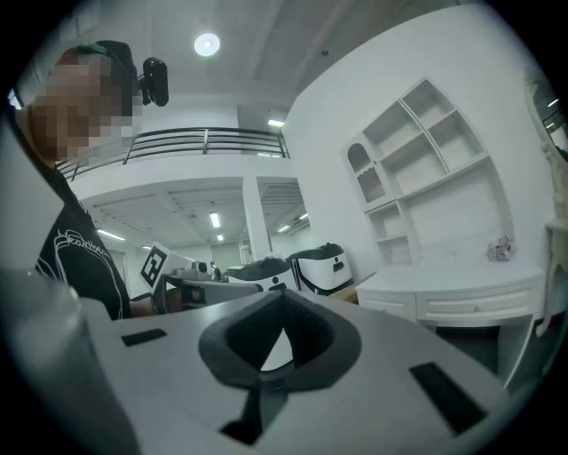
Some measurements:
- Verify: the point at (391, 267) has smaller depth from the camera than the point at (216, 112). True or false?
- true
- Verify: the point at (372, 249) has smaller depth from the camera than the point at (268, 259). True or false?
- false
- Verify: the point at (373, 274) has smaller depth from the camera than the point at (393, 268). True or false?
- false
